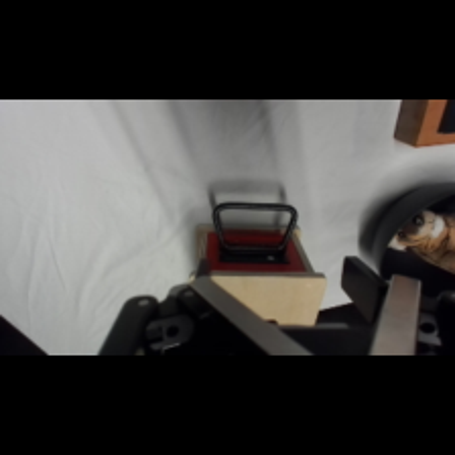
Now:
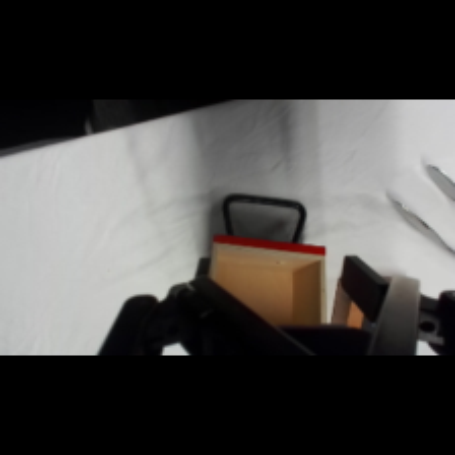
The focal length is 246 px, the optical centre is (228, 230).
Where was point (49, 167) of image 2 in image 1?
out of view
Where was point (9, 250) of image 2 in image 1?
out of view
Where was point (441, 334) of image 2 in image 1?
on the gripper
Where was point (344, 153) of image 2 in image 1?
out of view
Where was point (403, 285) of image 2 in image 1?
on the gripper
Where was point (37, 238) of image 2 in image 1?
out of view
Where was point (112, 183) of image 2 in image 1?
out of view
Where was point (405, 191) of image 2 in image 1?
out of view
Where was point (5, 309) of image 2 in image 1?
[1, 157]
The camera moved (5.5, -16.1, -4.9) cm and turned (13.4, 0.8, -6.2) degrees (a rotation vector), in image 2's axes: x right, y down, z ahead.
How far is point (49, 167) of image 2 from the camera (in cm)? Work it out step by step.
In image 1: out of view, so can't triangulate
Estimated depth ≈ 29.4 cm
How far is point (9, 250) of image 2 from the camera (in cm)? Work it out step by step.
In image 1: out of view, so can't triangulate
Estimated depth ≈ 32.7 cm
